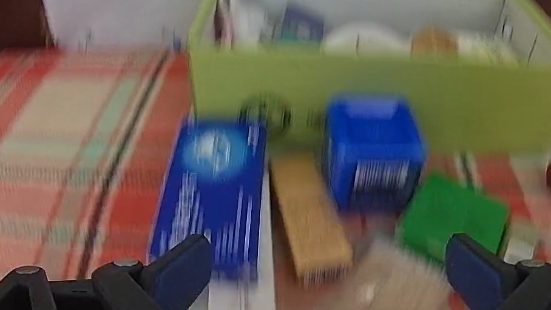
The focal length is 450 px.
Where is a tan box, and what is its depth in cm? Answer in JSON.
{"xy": [310, 217], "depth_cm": 25.7}
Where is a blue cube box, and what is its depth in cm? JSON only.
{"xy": [372, 159], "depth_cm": 25.4}
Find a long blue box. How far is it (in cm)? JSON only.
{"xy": [213, 198], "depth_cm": 23.9}
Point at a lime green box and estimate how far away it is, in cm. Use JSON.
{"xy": [388, 90], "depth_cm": 29.0}
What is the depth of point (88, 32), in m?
0.410
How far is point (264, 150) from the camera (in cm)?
27.1
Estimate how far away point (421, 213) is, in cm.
27.0
